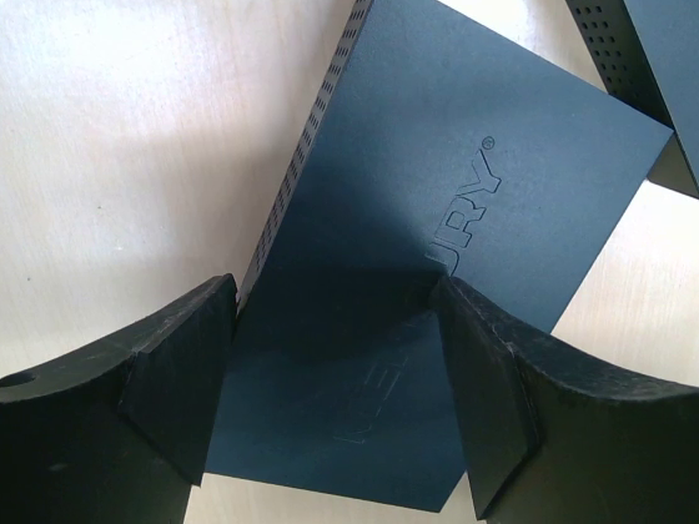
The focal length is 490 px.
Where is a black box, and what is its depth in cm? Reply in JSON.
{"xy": [456, 155], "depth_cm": 13.3}
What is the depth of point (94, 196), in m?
0.145
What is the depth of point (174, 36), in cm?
13.4
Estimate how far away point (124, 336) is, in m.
0.096
